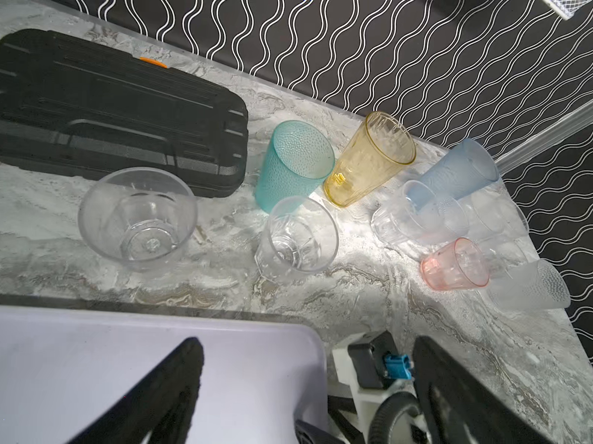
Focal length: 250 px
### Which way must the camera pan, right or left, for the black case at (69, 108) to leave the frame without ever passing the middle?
right

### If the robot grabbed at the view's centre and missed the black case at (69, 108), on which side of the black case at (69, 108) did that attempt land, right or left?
right

